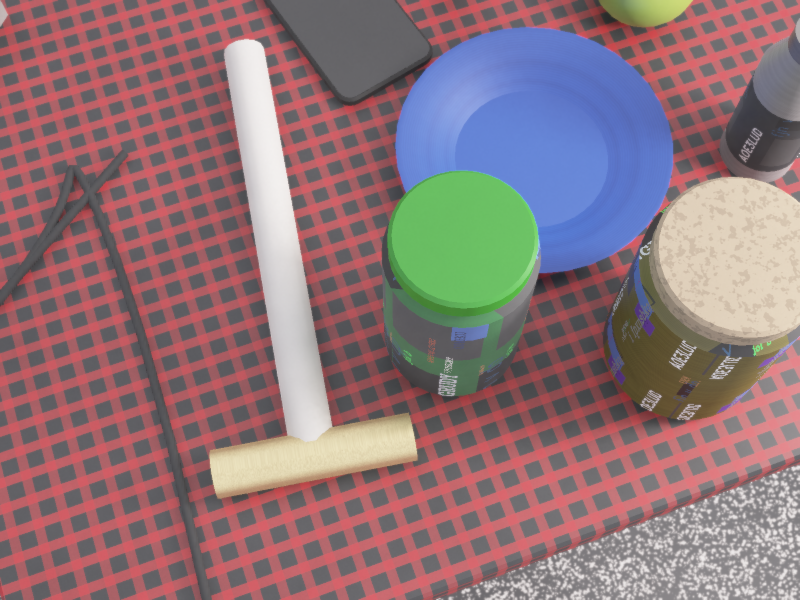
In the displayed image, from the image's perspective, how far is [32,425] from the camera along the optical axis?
0.672m

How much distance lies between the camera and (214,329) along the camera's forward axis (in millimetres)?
693

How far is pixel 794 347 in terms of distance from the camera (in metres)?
0.689

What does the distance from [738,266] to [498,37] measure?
0.255 meters

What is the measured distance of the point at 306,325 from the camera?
670 millimetres

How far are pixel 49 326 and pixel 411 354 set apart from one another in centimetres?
22.0

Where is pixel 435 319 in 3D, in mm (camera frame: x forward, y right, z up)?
(567, 17, -9)

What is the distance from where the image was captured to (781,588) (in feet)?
4.673

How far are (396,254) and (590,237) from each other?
0.182m

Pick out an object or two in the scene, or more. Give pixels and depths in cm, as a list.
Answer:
- jar (707, 299): 55.4 cm

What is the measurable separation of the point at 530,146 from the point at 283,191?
0.155 metres

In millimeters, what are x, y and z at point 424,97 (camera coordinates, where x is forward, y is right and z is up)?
(730, 15, 124)

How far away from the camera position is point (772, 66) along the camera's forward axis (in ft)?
2.113

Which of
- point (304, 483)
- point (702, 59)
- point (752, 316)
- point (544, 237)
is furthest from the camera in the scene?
point (702, 59)

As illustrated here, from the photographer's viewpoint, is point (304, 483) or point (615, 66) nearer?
point (304, 483)

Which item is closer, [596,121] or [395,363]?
[395,363]

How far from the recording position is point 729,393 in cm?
62.4

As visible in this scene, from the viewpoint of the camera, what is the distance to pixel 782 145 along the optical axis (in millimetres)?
683
